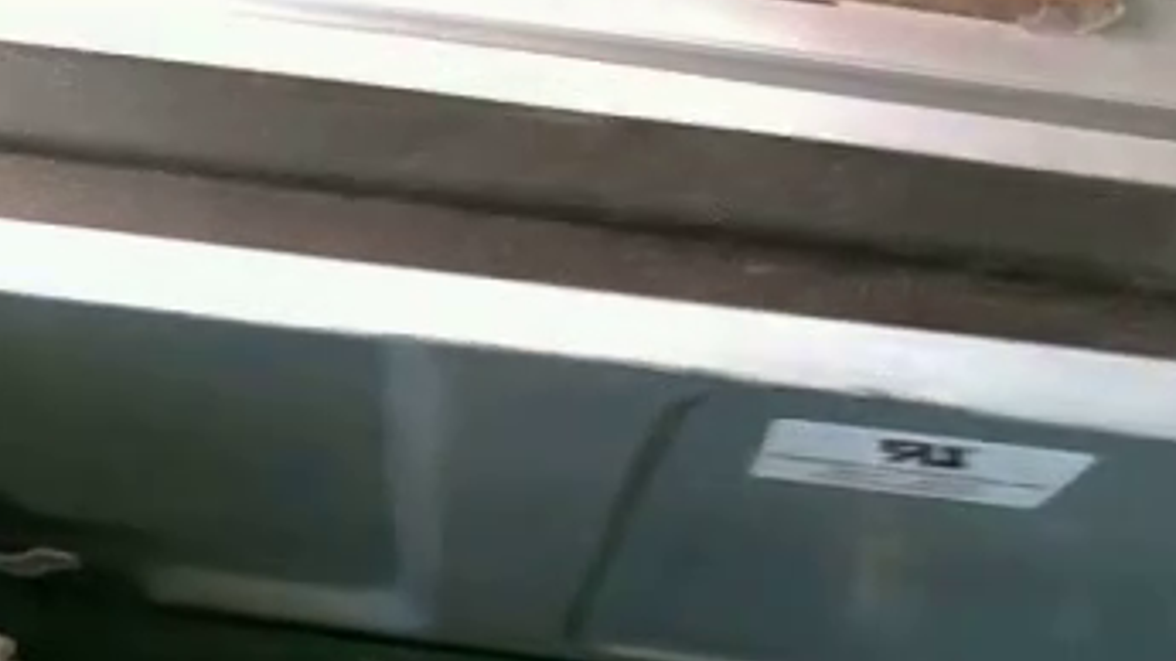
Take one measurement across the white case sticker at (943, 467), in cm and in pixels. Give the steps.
Physical span ≈ 3.1 cm
Edges: (761, 446), (1072, 483)
Span in pixels = √((1072 − 761)² + (483 − 446)²) = 313 px
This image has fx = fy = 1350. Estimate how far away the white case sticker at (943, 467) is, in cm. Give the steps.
Depth = focal length × physical span / span in pixels = 1350 × 3.1 / 313 = 13.4 cm
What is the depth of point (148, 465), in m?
0.175
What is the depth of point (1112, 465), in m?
0.126
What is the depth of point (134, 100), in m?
0.092
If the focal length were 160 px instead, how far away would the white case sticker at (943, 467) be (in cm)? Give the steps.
Depth = focal length × physical span / span in pixels = 160 × 3.1 / 313 = 1.6 cm
